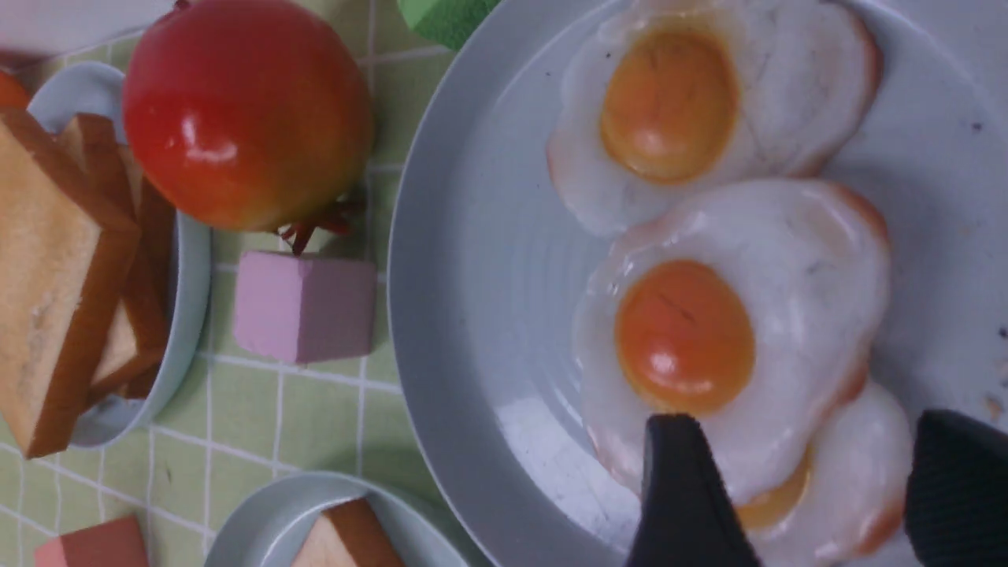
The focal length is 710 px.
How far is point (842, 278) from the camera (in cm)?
16.6
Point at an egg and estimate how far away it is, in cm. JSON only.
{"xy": [719, 89], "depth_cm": 18.7}
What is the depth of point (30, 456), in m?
0.324
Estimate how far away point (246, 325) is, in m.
0.260
